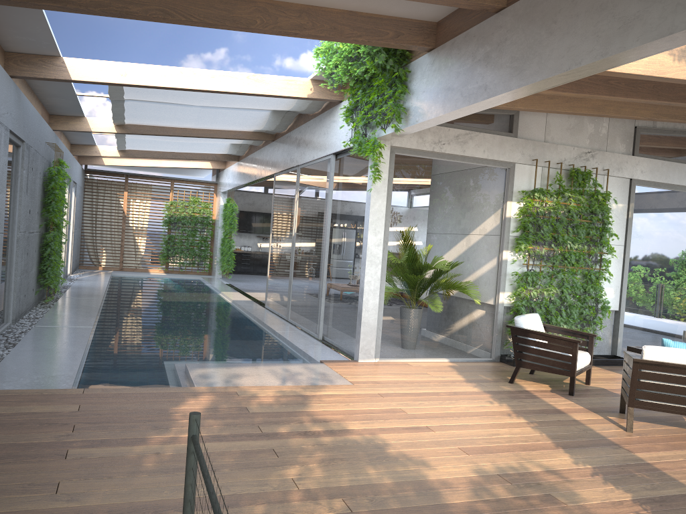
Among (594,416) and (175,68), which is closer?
(594,416)

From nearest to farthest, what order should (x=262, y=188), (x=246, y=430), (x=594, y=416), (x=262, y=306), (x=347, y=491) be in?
(x=347, y=491) < (x=246, y=430) < (x=594, y=416) < (x=262, y=306) < (x=262, y=188)

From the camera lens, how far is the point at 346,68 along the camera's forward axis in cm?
693

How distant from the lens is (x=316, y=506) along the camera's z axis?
3230mm

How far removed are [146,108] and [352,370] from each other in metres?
6.01

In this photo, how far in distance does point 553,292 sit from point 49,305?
8132mm

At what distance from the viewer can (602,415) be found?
219 inches

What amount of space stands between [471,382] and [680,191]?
494 cm

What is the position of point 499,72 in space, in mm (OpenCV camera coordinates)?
(1253, -1478, 4758)

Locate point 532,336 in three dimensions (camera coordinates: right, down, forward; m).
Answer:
(2.08, 0.87, 6.52)

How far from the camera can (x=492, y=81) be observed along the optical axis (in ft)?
15.9

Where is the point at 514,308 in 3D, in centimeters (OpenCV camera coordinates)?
(226, 67, 782)

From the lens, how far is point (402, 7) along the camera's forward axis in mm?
5473

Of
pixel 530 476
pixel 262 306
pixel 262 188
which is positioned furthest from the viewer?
pixel 262 188

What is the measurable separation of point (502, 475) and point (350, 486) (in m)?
1.06

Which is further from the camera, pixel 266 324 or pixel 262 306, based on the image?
pixel 262 306

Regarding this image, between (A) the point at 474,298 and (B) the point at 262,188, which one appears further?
(B) the point at 262,188

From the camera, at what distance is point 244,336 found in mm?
8886

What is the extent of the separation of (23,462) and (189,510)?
92.0 inches

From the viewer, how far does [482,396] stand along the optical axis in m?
5.95

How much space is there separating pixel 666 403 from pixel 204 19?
5.14 m

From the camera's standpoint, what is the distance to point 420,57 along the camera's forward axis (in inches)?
240

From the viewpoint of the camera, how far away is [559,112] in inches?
294
